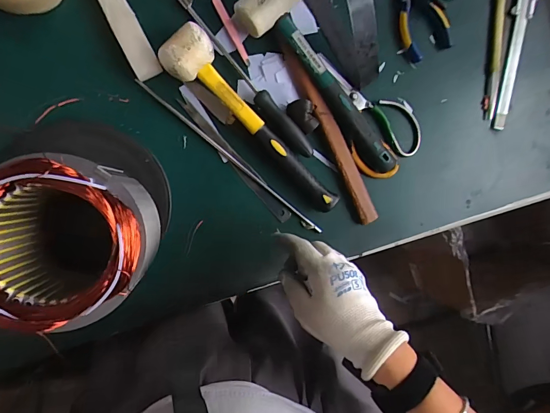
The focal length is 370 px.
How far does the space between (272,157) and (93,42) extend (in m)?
0.26

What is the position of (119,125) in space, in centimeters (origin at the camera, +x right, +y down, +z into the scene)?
(-19.4, -10.1, 46.4)

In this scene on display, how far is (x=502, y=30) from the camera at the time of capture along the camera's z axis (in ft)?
1.77

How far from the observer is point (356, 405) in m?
0.40

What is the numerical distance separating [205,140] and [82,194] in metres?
0.20

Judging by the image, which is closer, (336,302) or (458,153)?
(336,302)

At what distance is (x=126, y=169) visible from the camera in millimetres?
468

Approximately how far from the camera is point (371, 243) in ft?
1.75

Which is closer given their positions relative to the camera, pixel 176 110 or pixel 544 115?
pixel 176 110

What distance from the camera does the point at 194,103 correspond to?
1.570ft

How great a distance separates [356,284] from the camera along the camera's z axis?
0.36m

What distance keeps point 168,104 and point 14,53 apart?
18.3 cm

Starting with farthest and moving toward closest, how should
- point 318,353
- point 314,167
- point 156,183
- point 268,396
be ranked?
point 314,167, point 156,183, point 318,353, point 268,396

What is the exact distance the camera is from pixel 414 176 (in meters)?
0.55

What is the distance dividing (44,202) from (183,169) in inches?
6.40

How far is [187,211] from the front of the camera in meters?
0.51

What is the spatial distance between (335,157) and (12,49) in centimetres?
41.4

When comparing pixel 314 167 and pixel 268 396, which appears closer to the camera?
pixel 268 396

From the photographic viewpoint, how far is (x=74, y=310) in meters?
0.31

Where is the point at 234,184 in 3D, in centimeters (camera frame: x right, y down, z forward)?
(-5.5, -3.0, 50.2)

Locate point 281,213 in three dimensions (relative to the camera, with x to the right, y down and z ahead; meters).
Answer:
(0.010, 0.010, 0.508)

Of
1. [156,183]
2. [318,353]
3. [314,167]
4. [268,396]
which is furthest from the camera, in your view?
[314,167]

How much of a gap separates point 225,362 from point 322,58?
39.2 cm
